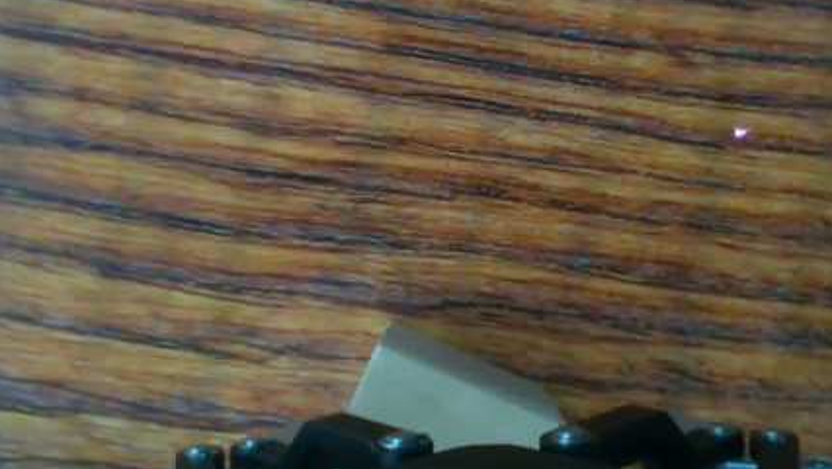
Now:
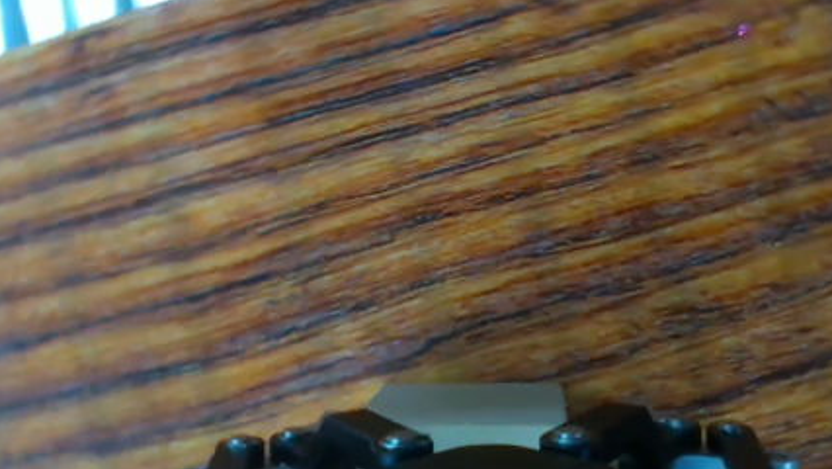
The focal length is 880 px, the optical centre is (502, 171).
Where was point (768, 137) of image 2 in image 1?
[812, 253]
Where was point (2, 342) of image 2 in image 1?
[56, 134]
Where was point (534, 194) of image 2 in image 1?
[592, 213]
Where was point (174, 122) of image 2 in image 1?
[303, 8]
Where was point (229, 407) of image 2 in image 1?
[242, 282]
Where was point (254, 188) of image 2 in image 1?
[349, 99]
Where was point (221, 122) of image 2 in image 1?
[345, 27]
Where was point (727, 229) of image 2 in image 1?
[743, 316]
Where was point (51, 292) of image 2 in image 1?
[123, 109]
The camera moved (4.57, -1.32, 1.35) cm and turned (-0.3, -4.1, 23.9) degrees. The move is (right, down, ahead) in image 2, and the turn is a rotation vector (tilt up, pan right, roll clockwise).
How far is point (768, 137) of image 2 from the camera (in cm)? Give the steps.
Match in image 1: (812, 253)
Lens distortion: small
With the camera's turn undone = (812, 253) rotated by (0.3, 4.1, -23.9) degrees = (889, 101)
Shift in x = 889 - 768 = 121 px
Pixels from centre = 889 - 502 = 387 px
Depth = (focal length * move right - pixels from centre * move ahead) / shift = (880 * 4.57 - 387 * 1.35) / 121 = (4021.6 - 522.45) / 121 = 3499.15 / 121 = 28.9 cm
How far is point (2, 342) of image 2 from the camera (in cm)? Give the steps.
Match in image 1: (56, 134)
Lens distortion: small
With the camera's turn undone = (56, 134) rotated by (0.3, 4.1, -23.9) degrees = (152, 296)
Shift in x = 152 - 2 = 150 px
Pixels from centre = 152 - 502 = -350 px
Depth = (focal length * move right - pixels from centre * move ahead) / shift = (880 * 4.57 - (-350) * 1.35) / 150 = (4021.6 - (-472.5)) / 150 = 4494.1 / 150 = 30.0 cm
